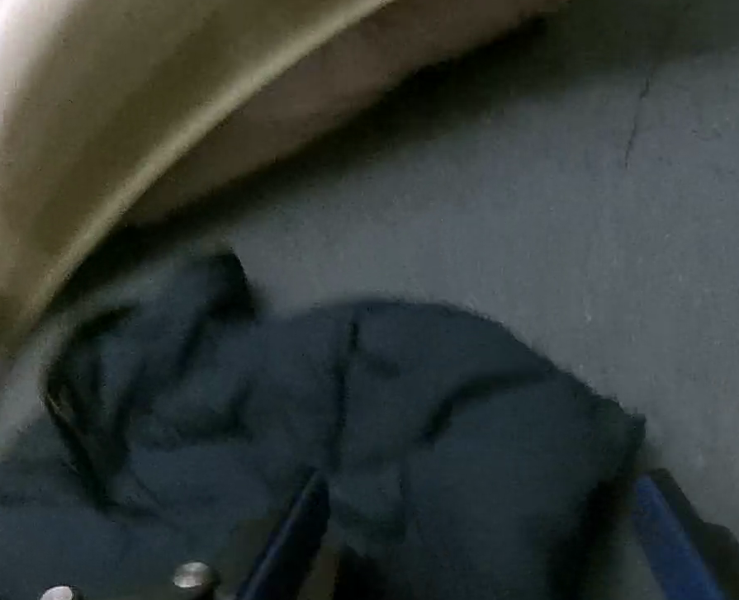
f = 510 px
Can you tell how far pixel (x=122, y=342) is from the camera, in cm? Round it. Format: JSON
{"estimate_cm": 26}
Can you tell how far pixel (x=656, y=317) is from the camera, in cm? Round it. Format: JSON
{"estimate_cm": 16}
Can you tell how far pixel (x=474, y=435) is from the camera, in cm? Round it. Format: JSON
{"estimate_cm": 14}
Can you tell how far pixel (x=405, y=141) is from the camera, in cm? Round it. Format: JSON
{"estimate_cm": 33}
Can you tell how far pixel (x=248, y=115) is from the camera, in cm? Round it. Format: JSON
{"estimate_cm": 43}
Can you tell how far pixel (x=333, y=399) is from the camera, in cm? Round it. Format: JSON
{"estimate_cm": 19}
